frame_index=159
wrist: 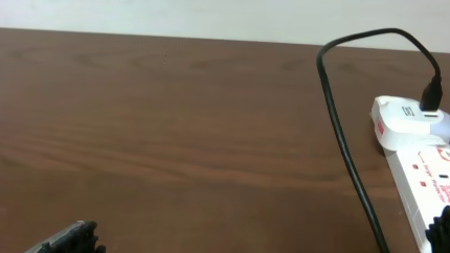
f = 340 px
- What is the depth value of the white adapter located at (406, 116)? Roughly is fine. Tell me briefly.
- Around 314 millimetres.
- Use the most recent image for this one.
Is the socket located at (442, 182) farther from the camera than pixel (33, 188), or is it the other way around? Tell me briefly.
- Farther: pixel (33, 188)
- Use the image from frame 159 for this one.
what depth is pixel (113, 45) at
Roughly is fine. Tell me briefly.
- Roughly 596 millimetres from the viewpoint.
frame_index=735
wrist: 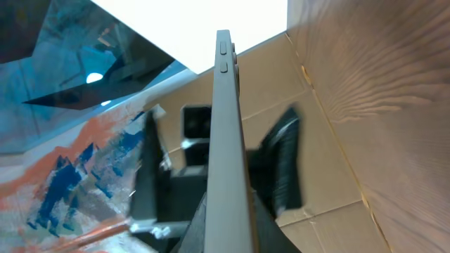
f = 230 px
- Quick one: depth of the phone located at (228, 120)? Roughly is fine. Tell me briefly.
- Approximately 94 millimetres.
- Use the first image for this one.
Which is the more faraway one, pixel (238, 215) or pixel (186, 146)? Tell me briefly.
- Pixel (186, 146) is the farther one.
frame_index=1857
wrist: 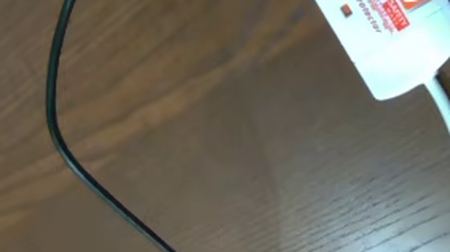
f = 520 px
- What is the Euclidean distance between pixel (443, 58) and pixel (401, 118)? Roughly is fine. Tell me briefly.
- About 54 millimetres.
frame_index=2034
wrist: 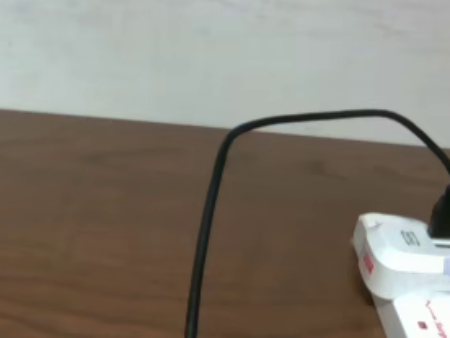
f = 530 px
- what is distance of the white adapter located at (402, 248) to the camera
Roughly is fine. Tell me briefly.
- Close to 336 millimetres.
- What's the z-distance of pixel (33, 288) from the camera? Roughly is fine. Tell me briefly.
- Pixel (33, 288) sits about 348 millimetres away.
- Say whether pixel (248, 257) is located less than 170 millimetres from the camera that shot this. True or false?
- false
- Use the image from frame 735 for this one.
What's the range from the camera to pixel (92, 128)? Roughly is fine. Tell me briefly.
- That's 957 millimetres.
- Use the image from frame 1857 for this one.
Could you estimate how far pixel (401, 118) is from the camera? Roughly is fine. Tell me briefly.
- That's 326 millimetres.
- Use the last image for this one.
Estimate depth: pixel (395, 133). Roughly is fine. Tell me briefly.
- Maybe 628 millimetres.
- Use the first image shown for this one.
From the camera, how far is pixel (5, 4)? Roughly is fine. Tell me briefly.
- About 632 millimetres.
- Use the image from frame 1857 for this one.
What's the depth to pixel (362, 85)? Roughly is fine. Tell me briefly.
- 332 millimetres from the camera.
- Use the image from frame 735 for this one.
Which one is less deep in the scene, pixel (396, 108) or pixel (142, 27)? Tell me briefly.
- Closer: pixel (396, 108)
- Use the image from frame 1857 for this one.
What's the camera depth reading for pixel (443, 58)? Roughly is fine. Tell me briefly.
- Depth: 286 millimetres.
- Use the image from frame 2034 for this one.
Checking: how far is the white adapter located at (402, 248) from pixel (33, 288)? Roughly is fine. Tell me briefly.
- Somewhere around 243 millimetres.
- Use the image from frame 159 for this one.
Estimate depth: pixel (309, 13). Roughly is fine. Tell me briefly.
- The camera is 563 millimetres from pixel (309, 13).
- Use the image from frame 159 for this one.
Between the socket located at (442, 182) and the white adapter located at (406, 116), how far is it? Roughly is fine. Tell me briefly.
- Estimated: 68 millimetres.
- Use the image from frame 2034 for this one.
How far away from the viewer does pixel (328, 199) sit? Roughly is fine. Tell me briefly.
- Roughly 493 millimetres.
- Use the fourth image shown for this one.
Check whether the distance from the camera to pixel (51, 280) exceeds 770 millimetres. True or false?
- false
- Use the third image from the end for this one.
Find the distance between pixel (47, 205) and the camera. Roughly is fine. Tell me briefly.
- About 1023 millimetres.
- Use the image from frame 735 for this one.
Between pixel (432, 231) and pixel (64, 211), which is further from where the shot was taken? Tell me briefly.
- Pixel (64, 211) is farther.
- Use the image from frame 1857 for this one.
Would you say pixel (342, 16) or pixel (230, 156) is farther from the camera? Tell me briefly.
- Pixel (230, 156) is the more distant one.
